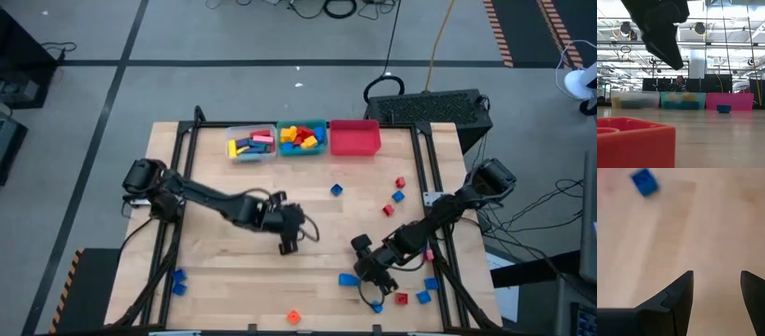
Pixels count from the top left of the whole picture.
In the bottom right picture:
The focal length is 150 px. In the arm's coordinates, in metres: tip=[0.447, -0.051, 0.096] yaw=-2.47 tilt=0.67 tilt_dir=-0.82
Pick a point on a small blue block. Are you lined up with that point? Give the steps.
Small blue block: pixel (645, 181)
Spot straight below the gripper: (714, 290)
Gap right in the picture ≈ -0.104 m
Gap up in the picture ≈ 0.165 m
Picture right, in the arm's axes = (cos(yaw), sin(yaw)) = (cos(-2.47), sin(-2.47)) = (-0.783, -0.622)
Picture up, in the arm's axes = (-sin(yaw), cos(yaw)) = (0.622, -0.783)
Move = gap right × picture right + gap up × picture up = -0.104 × (-0.783, -0.622) + 0.165 × (0.622, -0.783) = (0.184, -0.065) m
Goal = tip + move = (0.447, -0.051) + (0.184, -0.065) = (0.631, -0.116) m
Distance to move = √(0.184² + (-0.065)²) = 0.195 m
Lined up (within 0.02 m)? 0.195 ≥ 0.02, so no
